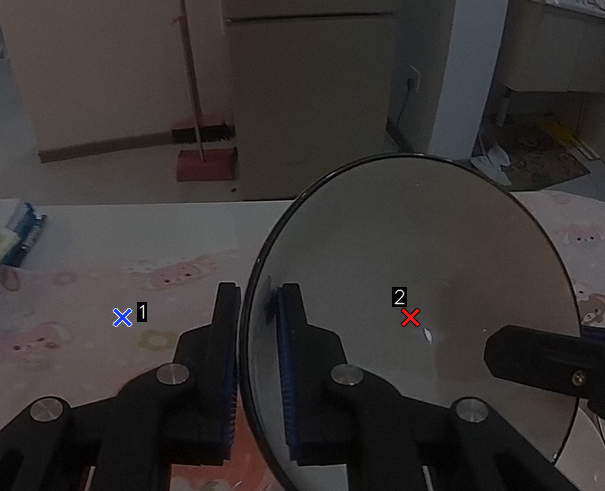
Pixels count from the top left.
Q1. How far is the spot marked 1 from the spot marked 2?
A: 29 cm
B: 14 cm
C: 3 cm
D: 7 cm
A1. A

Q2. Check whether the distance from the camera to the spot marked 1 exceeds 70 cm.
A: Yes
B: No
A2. B

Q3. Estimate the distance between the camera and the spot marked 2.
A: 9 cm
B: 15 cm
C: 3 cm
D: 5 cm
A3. B

